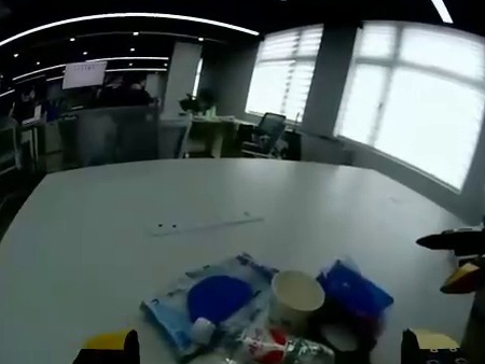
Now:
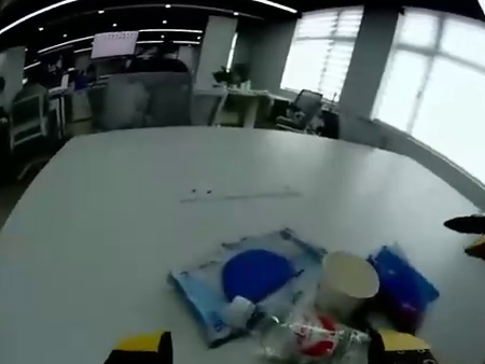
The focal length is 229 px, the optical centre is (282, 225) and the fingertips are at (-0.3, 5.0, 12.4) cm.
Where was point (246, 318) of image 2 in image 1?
[208, 335]
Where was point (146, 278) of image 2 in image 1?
[121, 307]
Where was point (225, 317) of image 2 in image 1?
[191, 335]
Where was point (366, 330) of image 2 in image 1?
[319, 338]
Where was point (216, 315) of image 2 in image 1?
[184, 334]
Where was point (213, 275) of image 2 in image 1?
[180, 300]
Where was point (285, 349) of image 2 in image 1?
[243, 360]
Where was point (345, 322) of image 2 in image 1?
[294, 333]
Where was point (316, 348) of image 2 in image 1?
[268, 357]
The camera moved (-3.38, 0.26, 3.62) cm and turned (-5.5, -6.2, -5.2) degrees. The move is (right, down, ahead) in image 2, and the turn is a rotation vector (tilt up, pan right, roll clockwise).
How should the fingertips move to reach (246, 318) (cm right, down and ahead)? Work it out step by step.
Match in image 1: (208, 335)
Lens distortion: too large to triangulate
Estimated depth ≈ 22.8 cm
Right of the camera ≈ -3.8 cm
Down from the camera ≈ 9.8 cm
Offset = (right, down, depth) - fingertips = (-3.8, 9.8, 22.8) - (-0.3, 5.0, 12.4) = (-3.5, 4.8, 10.4) cm
Is that point where the fingertips would close? no
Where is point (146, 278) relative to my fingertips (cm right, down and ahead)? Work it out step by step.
Match in image 1: (121, 307)
Lens distortion: too large to triangulate
Estimated depth ≈ 26.5 cm
Right of the camera ≈ -18.5 cm
Down from the camera ≈ 7.1 cm
Offset = (right, down, depth) - fingertips = (-18.5, 7.1, 26.5) - (-0.3, 5.0, 12.4) = (-18.2, 2.1, 14.1) cm
Is that point where the fingertips would close? no
